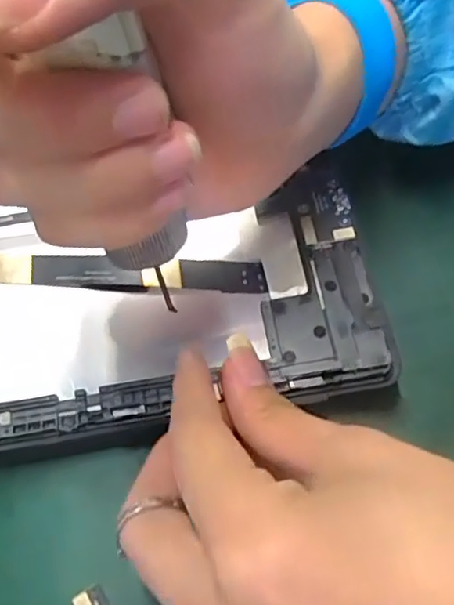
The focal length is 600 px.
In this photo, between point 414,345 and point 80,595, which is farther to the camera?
point 414,345

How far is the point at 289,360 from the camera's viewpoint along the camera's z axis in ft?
0.746

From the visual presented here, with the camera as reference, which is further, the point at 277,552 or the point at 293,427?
the point at 293,427

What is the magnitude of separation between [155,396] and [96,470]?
4.1cm

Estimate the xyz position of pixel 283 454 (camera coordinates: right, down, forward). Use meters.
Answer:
(0.018, 0.047, 0.190)

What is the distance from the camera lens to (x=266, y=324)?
23.4cm

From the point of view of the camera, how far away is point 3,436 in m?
0.223

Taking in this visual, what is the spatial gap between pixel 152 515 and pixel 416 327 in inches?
5.36

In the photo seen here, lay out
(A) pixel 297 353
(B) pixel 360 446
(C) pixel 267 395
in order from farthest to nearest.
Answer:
(A) pixel 297 353 > (C) pixel 267 395 > (B) pixel 360 446

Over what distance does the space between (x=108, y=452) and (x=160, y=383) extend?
39 millimetres

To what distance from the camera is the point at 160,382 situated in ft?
0.744

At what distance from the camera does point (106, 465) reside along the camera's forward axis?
0.789 ft

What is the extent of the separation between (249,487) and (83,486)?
0.104 meters

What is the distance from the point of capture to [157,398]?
0.739 feet

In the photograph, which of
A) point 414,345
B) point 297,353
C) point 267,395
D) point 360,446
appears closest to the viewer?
point 360,446

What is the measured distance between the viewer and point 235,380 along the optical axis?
0.211 meters

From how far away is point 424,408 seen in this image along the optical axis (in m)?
0.245

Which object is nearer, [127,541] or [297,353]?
[127,541]

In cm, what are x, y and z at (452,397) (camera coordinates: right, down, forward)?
(9.2, 3.8, 24.6)

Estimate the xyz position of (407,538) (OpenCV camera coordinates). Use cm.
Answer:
(4.2, 5.5, 14.4)

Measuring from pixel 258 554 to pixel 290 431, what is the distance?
5.5 cm

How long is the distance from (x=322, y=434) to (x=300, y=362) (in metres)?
0.047

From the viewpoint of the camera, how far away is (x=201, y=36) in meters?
0.136
